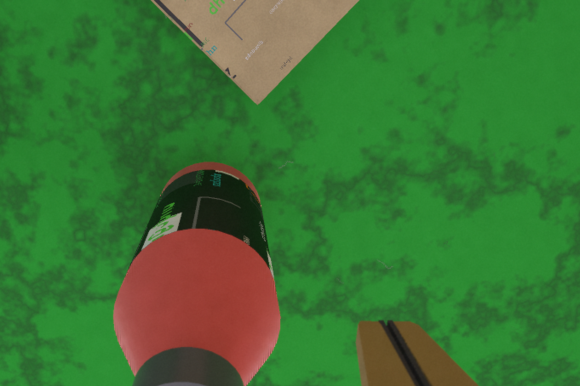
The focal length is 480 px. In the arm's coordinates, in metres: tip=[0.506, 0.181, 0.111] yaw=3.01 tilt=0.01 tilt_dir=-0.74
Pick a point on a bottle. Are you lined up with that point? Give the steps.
Bottle: at (199, 294)
Where the gripper would land: (289, 147)
Error right in the picture ≈ -0.039 m
Error up in the picture ≈ -0.015 m
Picture right, in the arm's axes = (cos(yaw), sin(yaw)) = (cos(3.01), sin(3.01)) = (-0.991, 0.131)
Picture up, in the arm's axes = (-sin(yaw), cos(yaw)) = (-0.131, -0.991)
Move = error right × picture right + error up × picture up = -0.039 × (-0.991, 0.131) + (-0.015) × (-0.131, -0.991) = (0.041, 0.010) m
Goal = tip + move = (0.506, 0.181) + (0.041, 0.010) = (0.547, 0.191) m
Length of the move = √(0.041² + 0.010²) = 0.042 m
Lined up (within 0.02 m)? 0.042 ≥ 0.02, so no
